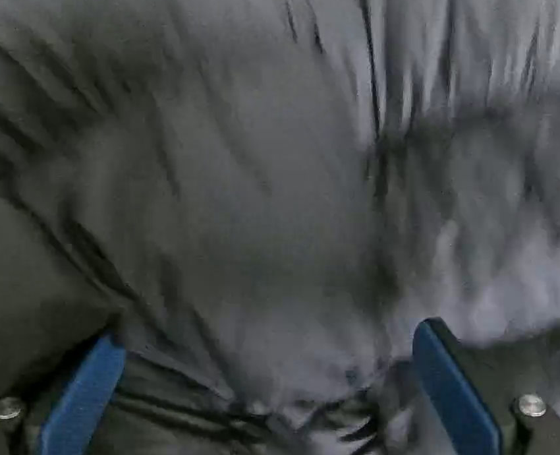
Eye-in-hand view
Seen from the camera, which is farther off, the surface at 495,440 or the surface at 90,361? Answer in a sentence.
I'd go with the surface at 90,361.
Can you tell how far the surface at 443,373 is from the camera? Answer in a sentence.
The surface at 443,373 sits about 9 cm away.
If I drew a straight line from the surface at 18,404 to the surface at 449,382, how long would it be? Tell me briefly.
Close to 10 cm.
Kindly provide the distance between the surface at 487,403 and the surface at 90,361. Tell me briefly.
Straight line: 9 cm.
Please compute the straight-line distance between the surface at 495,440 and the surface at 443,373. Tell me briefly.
Best guess: 3 cm.
